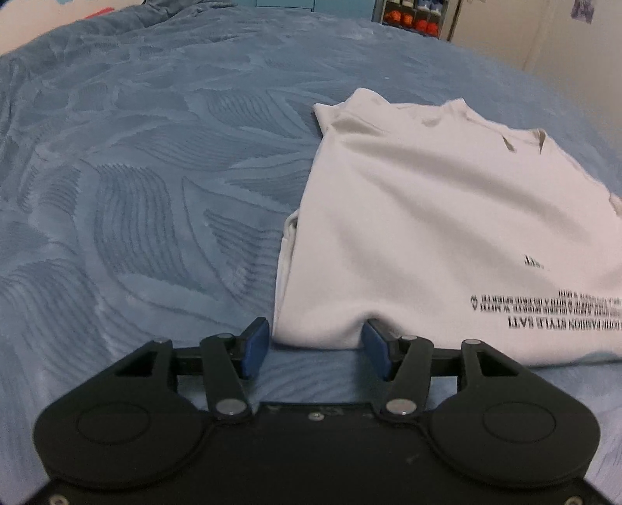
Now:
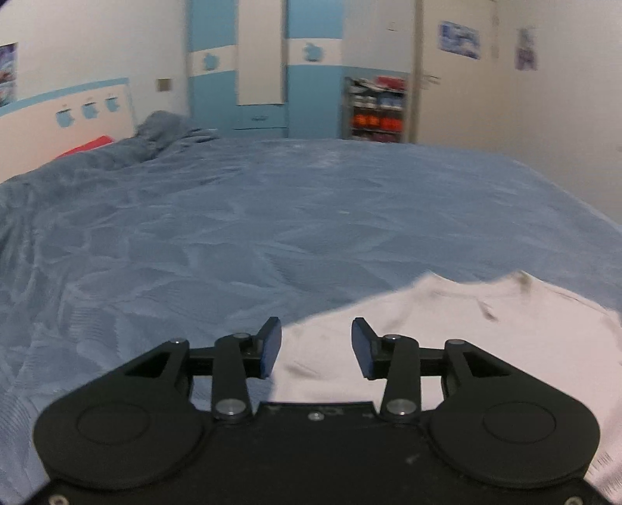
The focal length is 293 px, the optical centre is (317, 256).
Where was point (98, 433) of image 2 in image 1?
on the gripper
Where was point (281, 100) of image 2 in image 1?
out of view
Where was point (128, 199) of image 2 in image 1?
[127, 56]
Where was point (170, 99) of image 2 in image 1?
out of view
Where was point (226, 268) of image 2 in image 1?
[234, 111]
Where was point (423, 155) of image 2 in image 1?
[466, 55]
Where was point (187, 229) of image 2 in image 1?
[191, 76]
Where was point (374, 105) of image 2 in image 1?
[412, 4]
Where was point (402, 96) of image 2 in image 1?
[443, 3]
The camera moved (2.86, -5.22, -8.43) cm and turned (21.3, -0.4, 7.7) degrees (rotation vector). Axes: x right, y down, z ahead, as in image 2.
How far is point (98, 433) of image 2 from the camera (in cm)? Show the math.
In image 1: it moves with the camera, so can't triangulate
Depth by eye ~ 4.1 cm
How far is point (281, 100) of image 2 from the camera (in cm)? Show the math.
In image 1: out of view, so can't triangulate
Depth by eye ~ 187.6 cm
